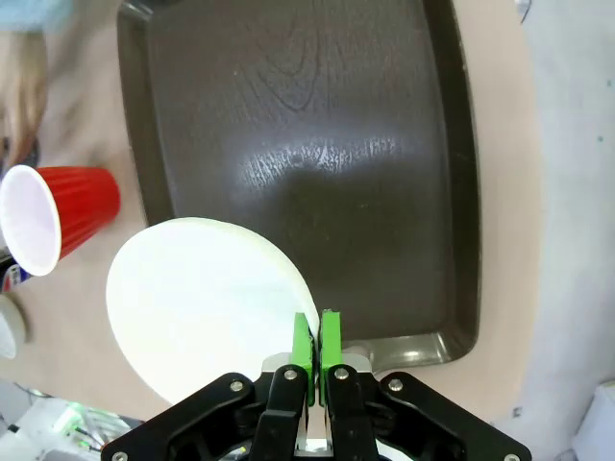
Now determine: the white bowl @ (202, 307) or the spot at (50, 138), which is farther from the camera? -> the spot at (50, 138)
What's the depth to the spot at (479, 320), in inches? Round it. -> 11 inches
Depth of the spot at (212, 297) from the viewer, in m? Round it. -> 0.17 meters
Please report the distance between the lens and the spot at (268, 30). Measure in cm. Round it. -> 25 centimeters
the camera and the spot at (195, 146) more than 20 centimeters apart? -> yes
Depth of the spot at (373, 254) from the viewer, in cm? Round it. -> 30 centimeters
